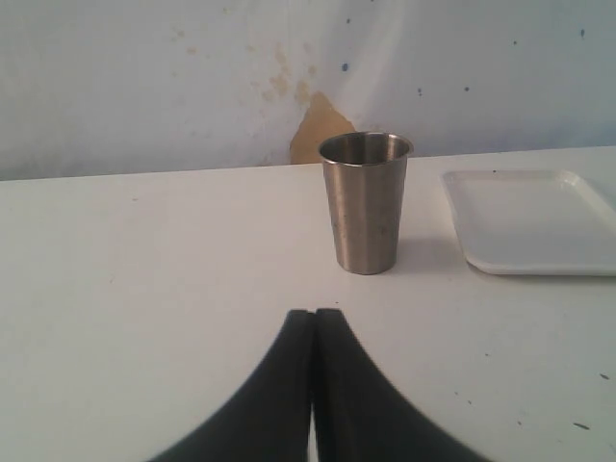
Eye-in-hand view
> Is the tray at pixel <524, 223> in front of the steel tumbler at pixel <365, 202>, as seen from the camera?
no
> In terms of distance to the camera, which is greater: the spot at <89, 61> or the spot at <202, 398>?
the spot at <89, 61>
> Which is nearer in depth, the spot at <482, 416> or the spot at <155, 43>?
the spot at <482, 416>
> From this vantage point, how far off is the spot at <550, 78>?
about 28.3 inches
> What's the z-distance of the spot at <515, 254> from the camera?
about 19.1 inches
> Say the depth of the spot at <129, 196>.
about 26.4 inches
